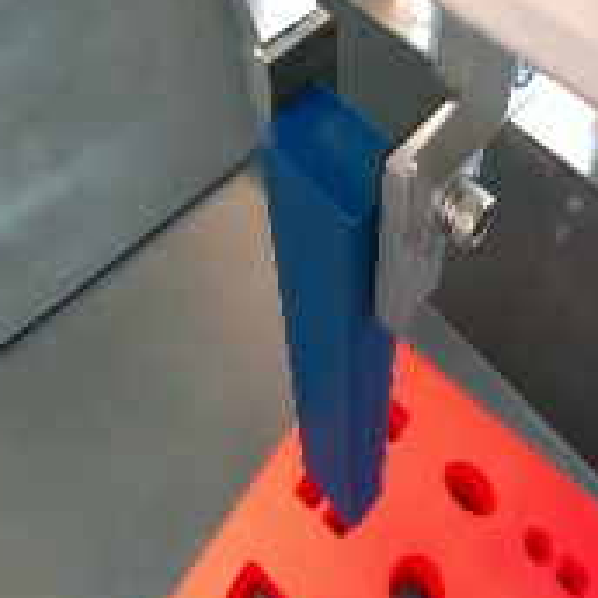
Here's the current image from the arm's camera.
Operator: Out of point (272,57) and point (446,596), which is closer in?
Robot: Point (272,57).
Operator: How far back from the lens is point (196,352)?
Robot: 497 mm.
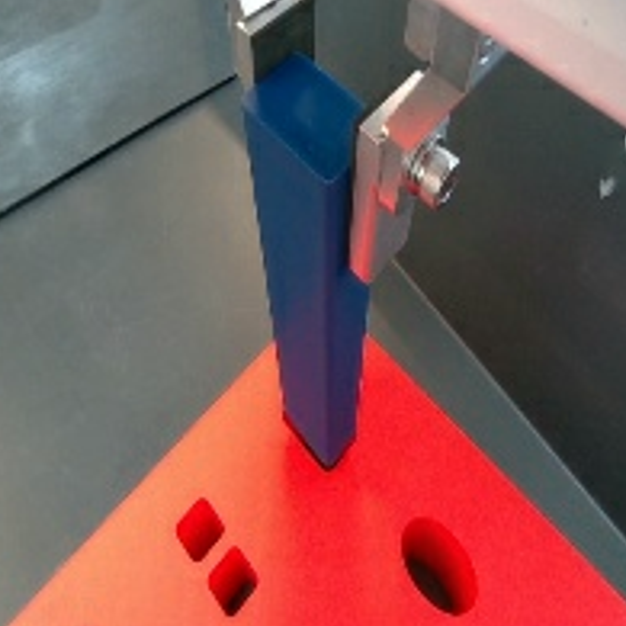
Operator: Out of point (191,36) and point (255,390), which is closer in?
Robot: Point (255,390).
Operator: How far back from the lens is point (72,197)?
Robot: 405 mm.
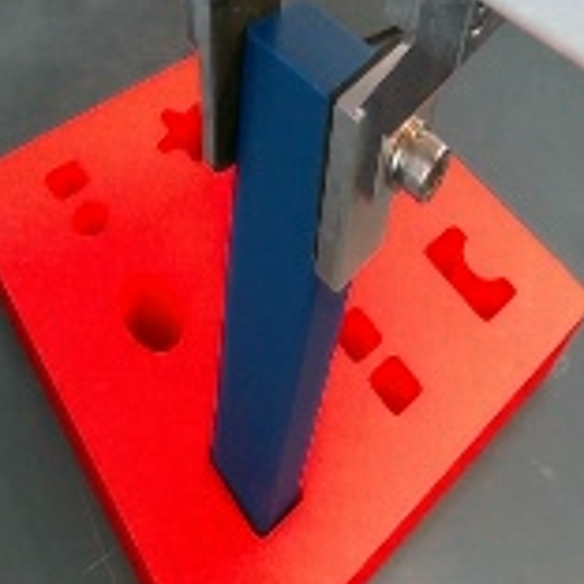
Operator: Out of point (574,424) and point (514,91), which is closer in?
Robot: Point (574,424).
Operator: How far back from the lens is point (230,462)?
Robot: 218 mm.
